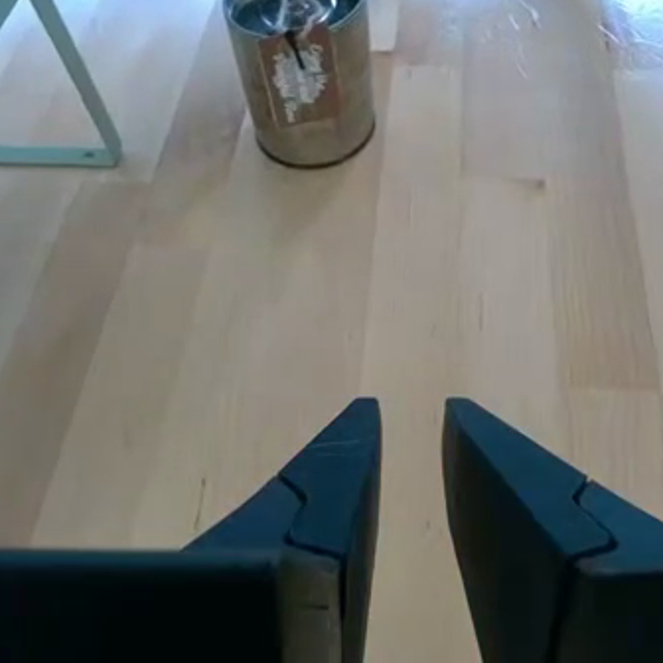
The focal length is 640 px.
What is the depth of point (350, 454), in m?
0.080
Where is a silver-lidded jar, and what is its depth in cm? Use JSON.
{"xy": [296, 14], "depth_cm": 31.7}
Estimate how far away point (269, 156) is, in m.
0.393
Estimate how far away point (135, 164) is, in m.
0.402
